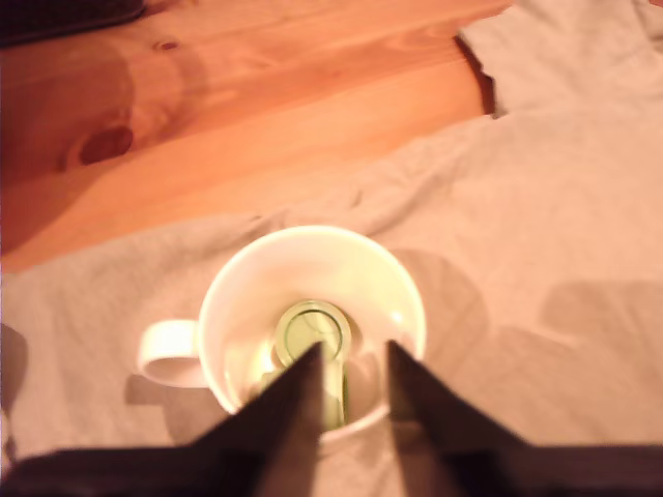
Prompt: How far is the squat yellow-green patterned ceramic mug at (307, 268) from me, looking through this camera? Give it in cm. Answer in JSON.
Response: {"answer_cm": 20}

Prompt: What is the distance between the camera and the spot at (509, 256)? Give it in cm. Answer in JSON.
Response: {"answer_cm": 27}

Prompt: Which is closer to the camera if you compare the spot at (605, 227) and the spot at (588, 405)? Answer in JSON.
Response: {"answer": "spot at (588, 405)"}

